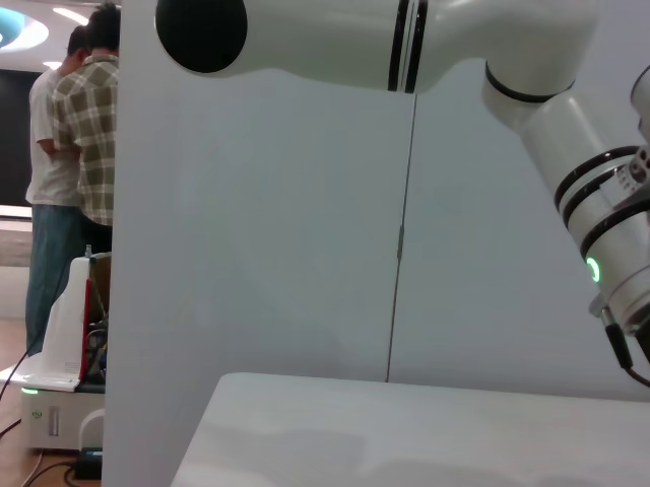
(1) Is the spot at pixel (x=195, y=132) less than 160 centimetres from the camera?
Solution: Yep
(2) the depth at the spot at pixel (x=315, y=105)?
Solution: Around 77.7 centimetres
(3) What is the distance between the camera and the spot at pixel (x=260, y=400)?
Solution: Around 69.5 centimetres
